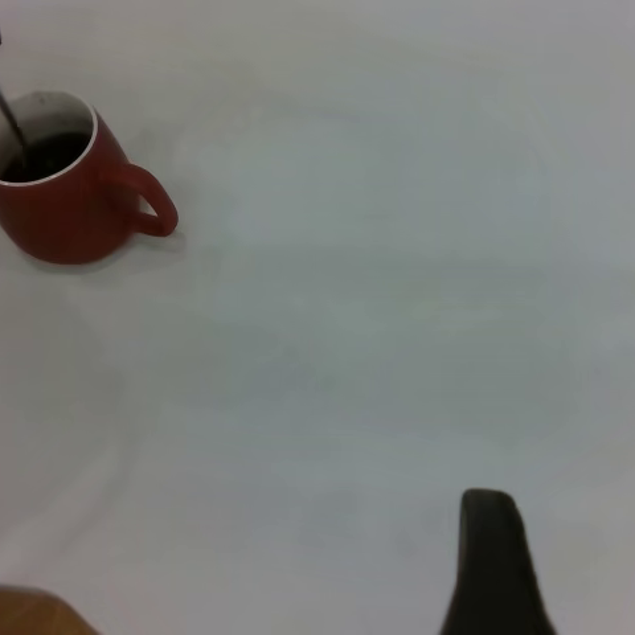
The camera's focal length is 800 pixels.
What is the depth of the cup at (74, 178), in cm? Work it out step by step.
Physical size ≈ 9.9 cm
Opposite edges: (9, 236), (116, 142)
Size in the image = √((116 - 9)² + (236 - 142)²) = 142 px
Distance = focal length × physical size / size in the image = 800 × 9.9 / 142 = 55.8 cm
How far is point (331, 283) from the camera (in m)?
0.57
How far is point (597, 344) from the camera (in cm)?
54.2
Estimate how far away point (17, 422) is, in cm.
52.4
